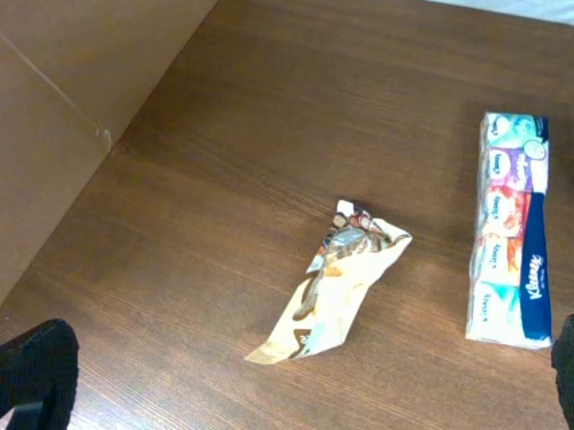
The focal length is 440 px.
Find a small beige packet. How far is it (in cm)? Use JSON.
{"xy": [364, 243], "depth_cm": 48.0}
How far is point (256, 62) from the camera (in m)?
0.707
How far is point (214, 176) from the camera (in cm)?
61.6
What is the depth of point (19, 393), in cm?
7.7
